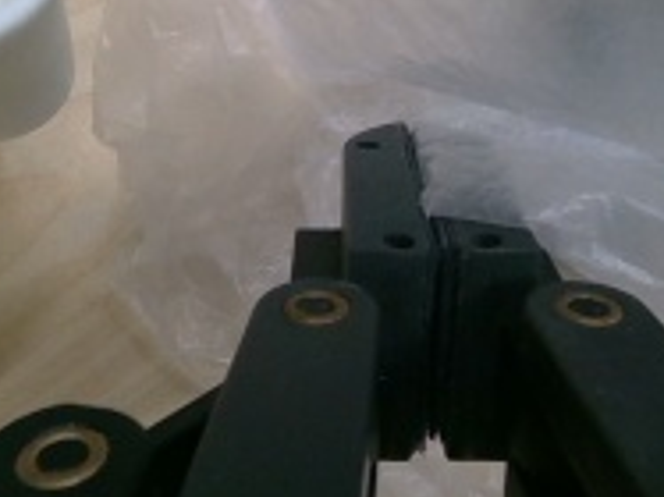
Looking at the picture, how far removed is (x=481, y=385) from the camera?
0.085 m

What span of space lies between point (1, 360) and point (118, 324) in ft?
0.065

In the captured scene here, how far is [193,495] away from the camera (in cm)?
5.5

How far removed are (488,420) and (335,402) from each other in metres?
0.028

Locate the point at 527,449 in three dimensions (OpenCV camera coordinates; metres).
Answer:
(0.020, 0.020, 0.080)

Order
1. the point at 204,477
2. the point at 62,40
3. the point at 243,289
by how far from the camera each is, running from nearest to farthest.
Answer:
1. the point at 204,477
2. the point at 62,40
3. the point at 243,289

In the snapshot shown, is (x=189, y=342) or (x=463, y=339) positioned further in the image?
(x=189, y=342)

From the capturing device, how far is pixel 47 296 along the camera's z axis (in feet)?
0.455

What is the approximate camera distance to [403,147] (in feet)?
0.336

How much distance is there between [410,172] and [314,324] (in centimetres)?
3.1

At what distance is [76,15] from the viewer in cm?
15.2

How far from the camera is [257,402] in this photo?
0.209 ft

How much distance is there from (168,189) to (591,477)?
3.65 inches

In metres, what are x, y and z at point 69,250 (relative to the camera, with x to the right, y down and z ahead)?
(-0.047, 0.000, 0.141)

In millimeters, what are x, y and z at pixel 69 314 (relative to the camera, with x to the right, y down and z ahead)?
(-46, 11, 139)

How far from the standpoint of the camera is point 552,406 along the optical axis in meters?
0.070

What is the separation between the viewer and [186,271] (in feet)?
0.447

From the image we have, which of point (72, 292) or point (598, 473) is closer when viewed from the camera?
point (598, 473)

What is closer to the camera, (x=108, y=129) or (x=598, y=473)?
(x=598, y=473)

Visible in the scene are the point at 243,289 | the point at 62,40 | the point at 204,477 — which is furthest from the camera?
the point at 243,289

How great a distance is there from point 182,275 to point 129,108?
3.2cm

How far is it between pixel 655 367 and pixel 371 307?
26 millimetres

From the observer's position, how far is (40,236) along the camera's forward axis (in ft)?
0.462
